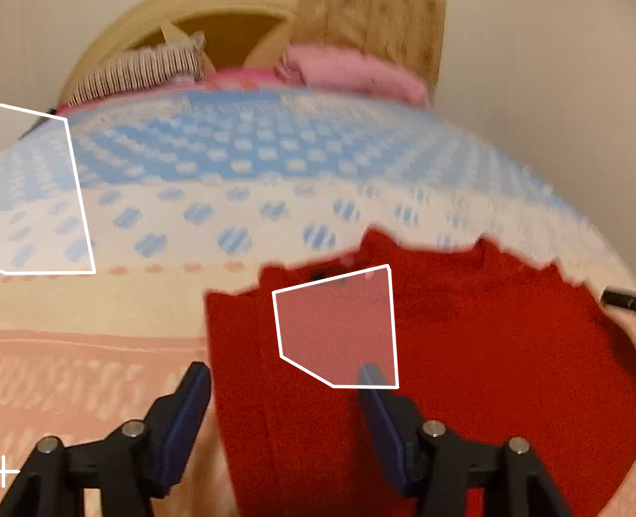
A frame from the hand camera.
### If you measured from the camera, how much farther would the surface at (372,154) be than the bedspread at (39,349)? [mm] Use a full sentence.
The surface at (372,154) is more remote from the camera than the bedspread at (39,349) by 355 millimeters.

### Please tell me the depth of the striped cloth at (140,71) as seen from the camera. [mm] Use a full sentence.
The range from the camera to the striped cloth at (140,71) is 958 millimeters.

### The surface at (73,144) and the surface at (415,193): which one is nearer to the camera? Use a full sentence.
Measured from the camera, the closer of the surface at (73,144) and the surface at (415,193) is the surface at (415,193).

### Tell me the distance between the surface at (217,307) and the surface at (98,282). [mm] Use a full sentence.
The 3D distance between the surface at (217,307) and the surface at (98,282) comes to 113 millimeters.

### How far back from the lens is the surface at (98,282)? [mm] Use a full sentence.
The surface at (98,282) lies at roughly 198 millimeters from the camera.

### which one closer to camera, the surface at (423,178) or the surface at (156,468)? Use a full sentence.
Of the surface at (156,468) and the surface at (423,178), the one nearer the lens is the surface at (156,468).

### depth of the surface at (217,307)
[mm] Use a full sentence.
The surface at (217,307) is at a depth of 178 millimeters.

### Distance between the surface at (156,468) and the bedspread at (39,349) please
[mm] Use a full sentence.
distance from the surface at (156,468) to the bedspread at (39,349) is roughly 176 millimeters

